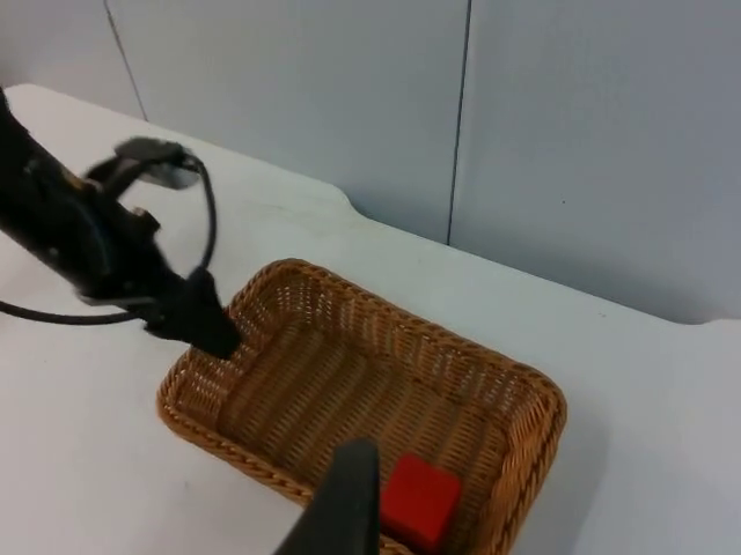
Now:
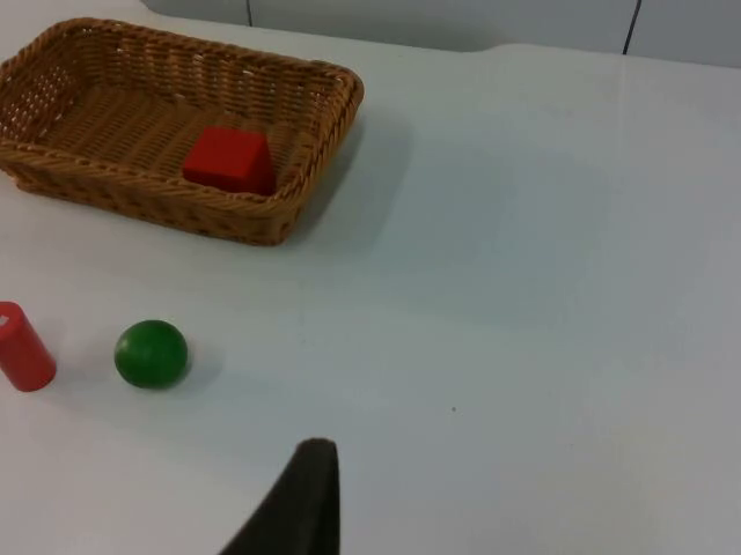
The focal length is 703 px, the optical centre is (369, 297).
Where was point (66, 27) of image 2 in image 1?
[277, 269]
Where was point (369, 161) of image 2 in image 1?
[558, 469]
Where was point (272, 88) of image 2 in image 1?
[468, 374]
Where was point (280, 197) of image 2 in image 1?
out of view
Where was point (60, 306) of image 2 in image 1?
out of view
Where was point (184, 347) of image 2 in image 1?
out of view
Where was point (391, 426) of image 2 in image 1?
out of view
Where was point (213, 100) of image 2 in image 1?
[406, 365]
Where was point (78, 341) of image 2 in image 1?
out of view
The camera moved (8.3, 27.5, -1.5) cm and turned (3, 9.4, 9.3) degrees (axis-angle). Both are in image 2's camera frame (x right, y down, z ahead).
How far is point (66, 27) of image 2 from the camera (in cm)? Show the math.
Match in image 1: (277, 269)
Lens distortion: small
Without the rotation = (277, 269) rotated by (-3, -9.4, -9.3) degrees = (156, 331)
Parallax in y = 331 - 27 = 304 px
Pixels from centre = 331 - 297 = 34 px
Depth = (focal length * move down - pixels from centre * move ahead) / parallax = (703 * 27.5 - 34 * (-1.5)) / 304 = (19332.5 - (-51)) / 304 = 19383.5 / 304 = 63.8 cm
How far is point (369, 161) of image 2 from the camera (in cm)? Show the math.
Match in image 1: (558, 469)
Lens distortion: small
Without the rotation = (558, 469) rotated by (-3, -9.4, -9.3) degrees = (468, 479)
Parallax in y = 479 - 161 = 318 px
Pixels from centre = 479 - 297 = 182 px
Depth = (focal length * move down - pixels from centre * move ahead) / parallax = (703 * 27.5 - 182 * (-1.5)) / 318 = (19332.5 - (-273)) / 318 = 19605.5 / 318 = 61.7 cm
